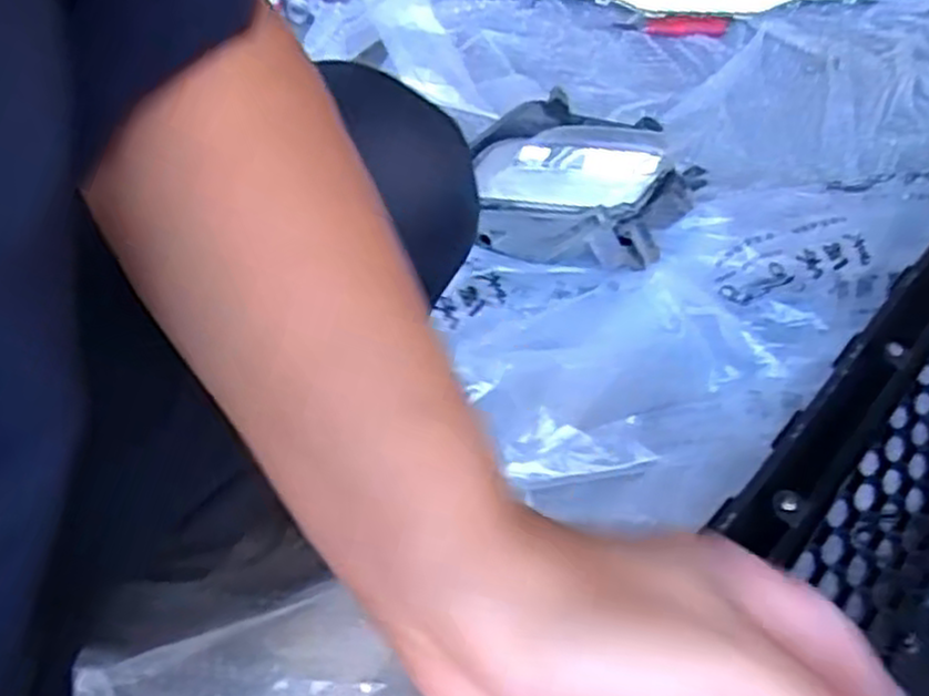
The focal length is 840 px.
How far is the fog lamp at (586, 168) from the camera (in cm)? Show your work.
Edges: (477, 181), (704, 181)
Real span ~ 24.7 cm
Apparent span = 704 - 477 = 227 px
Distance from the camera = focal length * real span / apparent span = 840 * 24.7 / 227 = 91.4 cm
